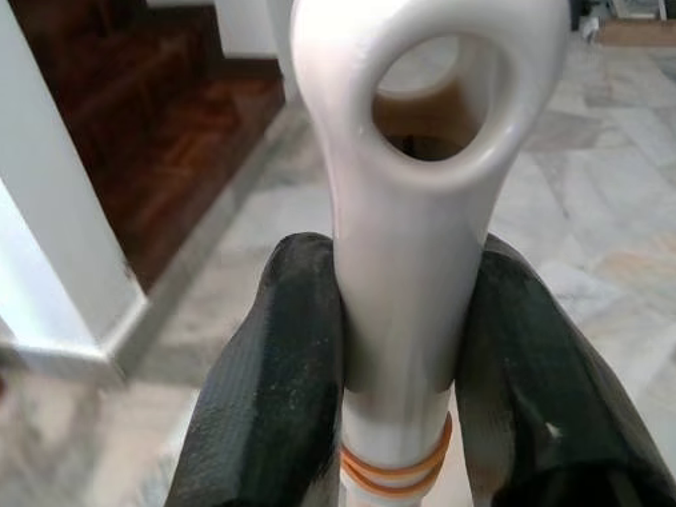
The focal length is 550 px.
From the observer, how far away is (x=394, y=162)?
0.06 meters

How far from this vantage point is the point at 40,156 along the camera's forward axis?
2.745 feet

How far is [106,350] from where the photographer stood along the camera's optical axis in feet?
3.33

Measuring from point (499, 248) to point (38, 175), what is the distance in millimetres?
900

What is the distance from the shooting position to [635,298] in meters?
1.09

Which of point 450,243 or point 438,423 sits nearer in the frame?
point 450,243

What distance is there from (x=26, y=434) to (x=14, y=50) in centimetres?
66.5

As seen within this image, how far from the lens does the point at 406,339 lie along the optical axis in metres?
0.08

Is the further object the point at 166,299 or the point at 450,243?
the point at 166,299

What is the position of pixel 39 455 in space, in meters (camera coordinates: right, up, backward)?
(-0.516, -0.349, -0.972)

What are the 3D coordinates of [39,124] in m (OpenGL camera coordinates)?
(-0.453, 0.196, -0.827)

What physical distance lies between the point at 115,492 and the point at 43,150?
55.9 cm

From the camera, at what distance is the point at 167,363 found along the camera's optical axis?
1.09 m

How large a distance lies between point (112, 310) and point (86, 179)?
25.2 centimetres

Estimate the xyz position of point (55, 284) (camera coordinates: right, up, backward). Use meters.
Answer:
(-0.462, -0.051, -0.905)

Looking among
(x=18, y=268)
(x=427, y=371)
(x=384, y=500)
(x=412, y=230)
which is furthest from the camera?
(x=18, y=268)

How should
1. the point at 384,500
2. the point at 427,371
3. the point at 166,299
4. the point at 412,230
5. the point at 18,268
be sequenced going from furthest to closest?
1. the point at 166,299
2. the point at 18,268
3. the point at 384,500
4. the point at 427,371
5. the point at 412,230

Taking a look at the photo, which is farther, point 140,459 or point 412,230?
point 140,459

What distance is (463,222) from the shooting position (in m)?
0.07

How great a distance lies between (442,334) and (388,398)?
1.7cm

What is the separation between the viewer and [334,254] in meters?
0.08

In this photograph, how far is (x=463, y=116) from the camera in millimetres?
68

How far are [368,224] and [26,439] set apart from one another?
44.72 inches
